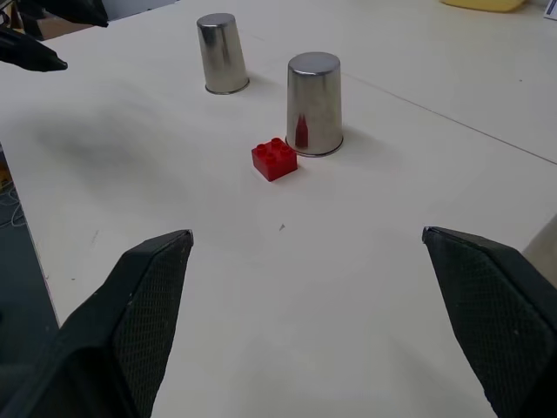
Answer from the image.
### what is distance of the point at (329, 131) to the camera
roughly 32 centimetres

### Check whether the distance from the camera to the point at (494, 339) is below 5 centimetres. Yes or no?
no

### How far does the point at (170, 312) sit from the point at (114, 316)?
roughly 2 centimetres

